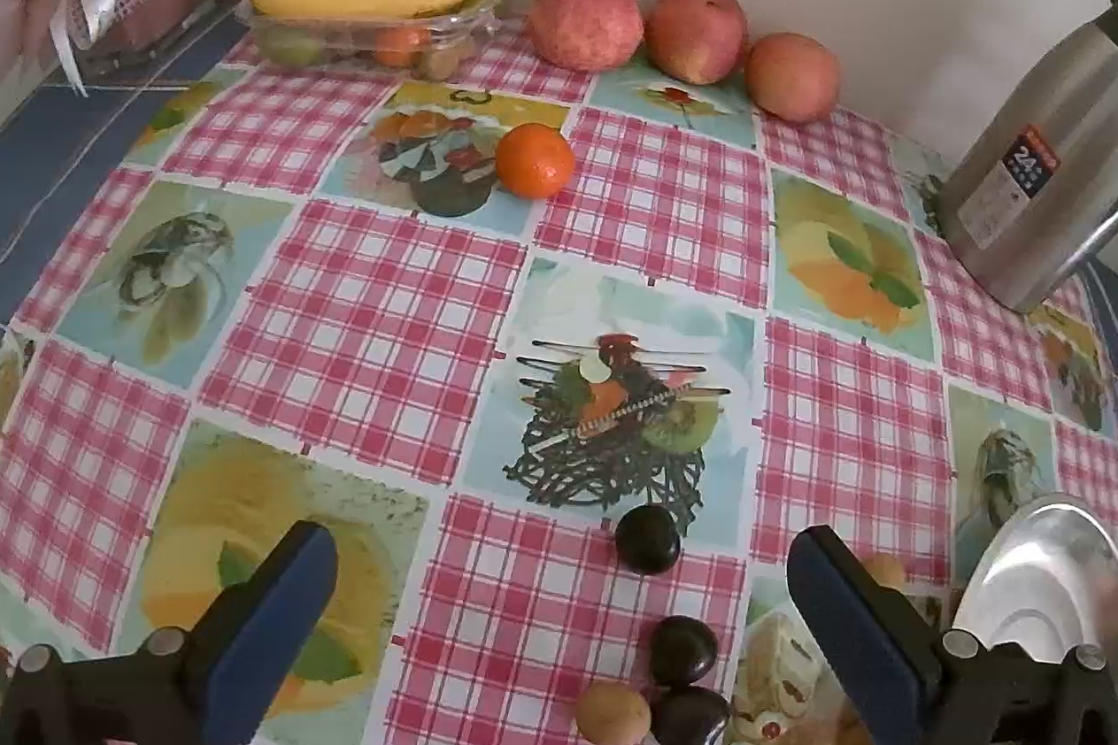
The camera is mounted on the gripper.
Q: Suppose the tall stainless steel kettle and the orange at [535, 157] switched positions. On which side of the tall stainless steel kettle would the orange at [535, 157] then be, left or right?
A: right
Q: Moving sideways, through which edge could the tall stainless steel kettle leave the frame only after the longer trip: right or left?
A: left
